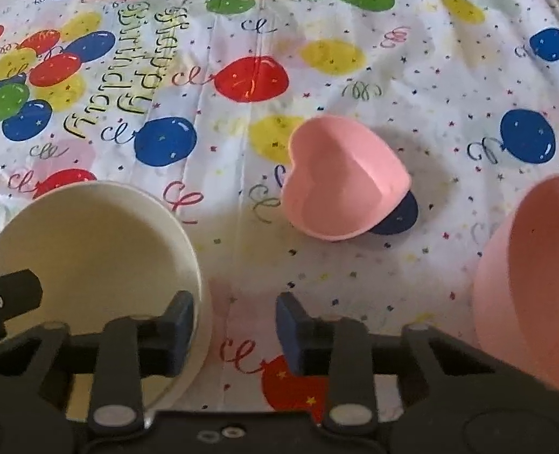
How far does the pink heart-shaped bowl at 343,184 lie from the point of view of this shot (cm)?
The pink heart-shaped bowl at 343,184 sits about 22.6 cm away.
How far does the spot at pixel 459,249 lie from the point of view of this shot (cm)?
The spot at pixel 459,249 sits about 20.9 cm away.
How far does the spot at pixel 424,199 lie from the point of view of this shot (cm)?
The spot at pixel 424,199 sits about 22.3 cm away.
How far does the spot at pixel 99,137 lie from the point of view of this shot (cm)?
The spot at pixel 99,137 sits about 24.8 cm away.
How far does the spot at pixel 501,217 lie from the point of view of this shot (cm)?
The spot at pixel 501,217 sits about 21.6 cm away.
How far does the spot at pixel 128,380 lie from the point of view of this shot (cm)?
The spot at pixel 128,380 sits about 6.6 cm away.
